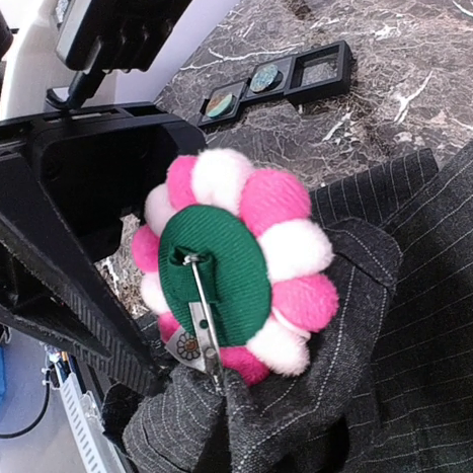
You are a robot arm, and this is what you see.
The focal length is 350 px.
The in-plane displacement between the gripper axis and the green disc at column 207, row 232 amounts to 11 mm left and 45 mm up.
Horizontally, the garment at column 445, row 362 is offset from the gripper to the right.
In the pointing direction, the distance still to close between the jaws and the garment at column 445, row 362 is 38 mm.
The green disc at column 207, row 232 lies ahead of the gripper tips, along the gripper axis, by 25 mm.
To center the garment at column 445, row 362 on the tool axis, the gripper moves 96 mm right and 31 mm down.
